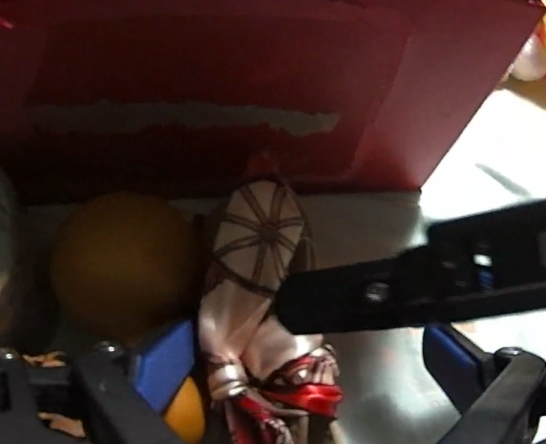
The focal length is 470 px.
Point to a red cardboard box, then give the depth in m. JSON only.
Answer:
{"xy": [197, 57], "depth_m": 0.146}

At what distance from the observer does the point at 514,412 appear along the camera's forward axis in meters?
0.070

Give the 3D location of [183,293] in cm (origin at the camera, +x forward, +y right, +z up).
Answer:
(16.2, -3.2, -2.5)

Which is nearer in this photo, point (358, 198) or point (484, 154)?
point (358, 198)

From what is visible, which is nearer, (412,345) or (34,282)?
(34,282)

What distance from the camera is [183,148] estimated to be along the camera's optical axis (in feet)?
0.619

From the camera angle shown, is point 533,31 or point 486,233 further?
point 533,31

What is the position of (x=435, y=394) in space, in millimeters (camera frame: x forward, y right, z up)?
(192, 71, -78)

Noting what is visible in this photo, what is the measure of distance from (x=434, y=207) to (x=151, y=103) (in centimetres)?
15.9

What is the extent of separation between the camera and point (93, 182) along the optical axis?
0.199 m

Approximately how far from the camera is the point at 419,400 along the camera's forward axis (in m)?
0.190

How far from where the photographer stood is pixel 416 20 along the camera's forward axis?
14.3 centimetres

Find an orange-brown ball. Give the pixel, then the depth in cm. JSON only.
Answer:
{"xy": [122, 259], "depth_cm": 15.2}

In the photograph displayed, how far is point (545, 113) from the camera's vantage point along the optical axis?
30.5cm

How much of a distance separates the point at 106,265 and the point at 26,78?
6.9cm

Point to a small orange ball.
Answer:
(185,414)

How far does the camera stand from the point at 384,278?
0.330 feet

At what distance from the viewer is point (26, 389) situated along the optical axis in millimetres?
81

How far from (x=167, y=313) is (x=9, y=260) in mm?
58

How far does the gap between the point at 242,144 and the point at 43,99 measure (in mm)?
83

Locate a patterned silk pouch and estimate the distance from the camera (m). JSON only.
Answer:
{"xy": [261, 297], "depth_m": 0.159}
